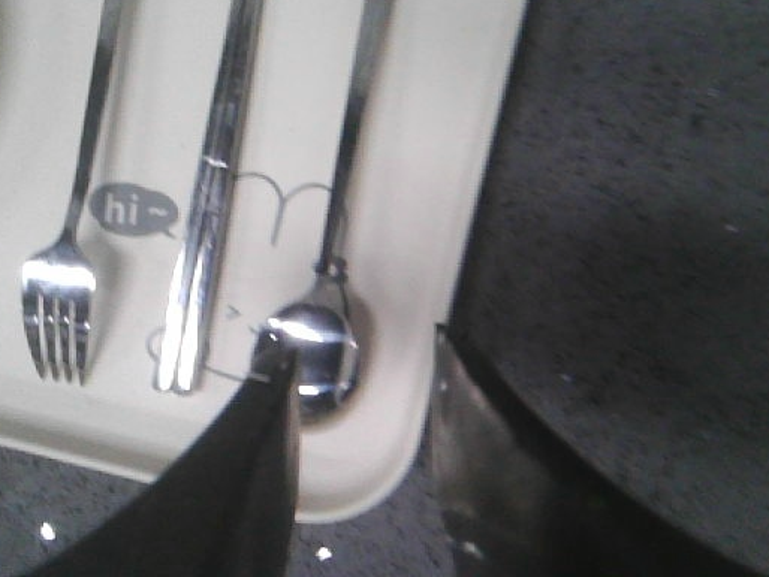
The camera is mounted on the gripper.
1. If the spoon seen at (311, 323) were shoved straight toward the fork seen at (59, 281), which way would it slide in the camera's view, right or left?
left
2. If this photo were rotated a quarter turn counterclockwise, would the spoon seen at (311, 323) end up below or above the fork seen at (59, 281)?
above
